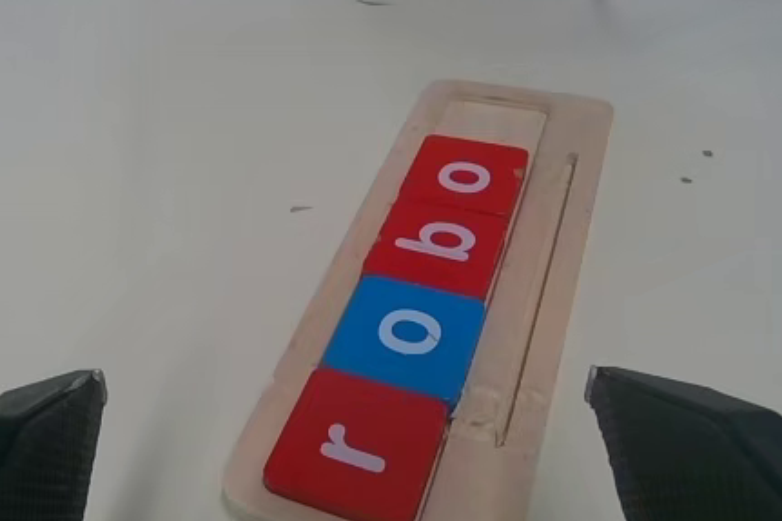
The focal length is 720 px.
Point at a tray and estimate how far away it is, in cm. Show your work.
Location: (547, 336)
Edge pixels: (318, 290), (559, 358)
Size in pixels = sqrt((559 - 318)^2 + (358 - 290)^2) = 250 px
True size ≈ 5.6 cm
Depth = focal length * true size / size in pixels = 720 * 5.6 / 250 = 16.1 cm
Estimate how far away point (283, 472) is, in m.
0.134
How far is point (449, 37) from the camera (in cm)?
25.8
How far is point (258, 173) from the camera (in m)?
0.213
